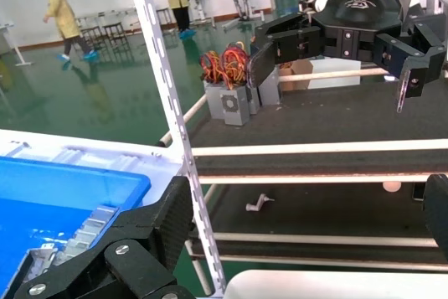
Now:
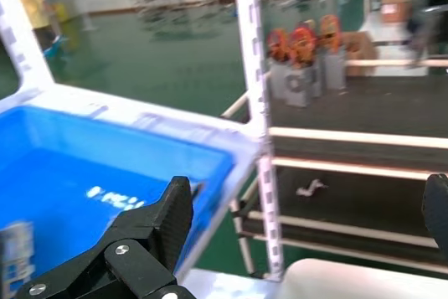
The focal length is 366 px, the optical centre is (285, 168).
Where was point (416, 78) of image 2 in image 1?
[347, 87]
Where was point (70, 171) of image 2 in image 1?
out of view
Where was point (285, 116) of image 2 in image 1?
[224, 136]
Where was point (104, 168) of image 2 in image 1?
[23, 206]
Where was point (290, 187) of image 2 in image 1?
[238, 204]
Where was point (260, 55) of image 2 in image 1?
[170, 82]
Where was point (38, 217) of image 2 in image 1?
out of view
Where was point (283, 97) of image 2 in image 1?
[221, 117]
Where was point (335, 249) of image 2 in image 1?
[285, 259]
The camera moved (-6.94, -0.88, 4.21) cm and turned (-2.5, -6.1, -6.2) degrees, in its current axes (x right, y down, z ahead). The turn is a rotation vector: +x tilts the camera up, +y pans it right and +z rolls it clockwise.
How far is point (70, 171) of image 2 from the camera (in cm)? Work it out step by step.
Same point in image 1: out of view, so can't triangulate
Depth ≈ 54.3 cm
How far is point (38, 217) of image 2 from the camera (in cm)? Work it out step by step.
Same point in image 1: out of view, so can't triangulate
Depth ≈ 46.4 cm
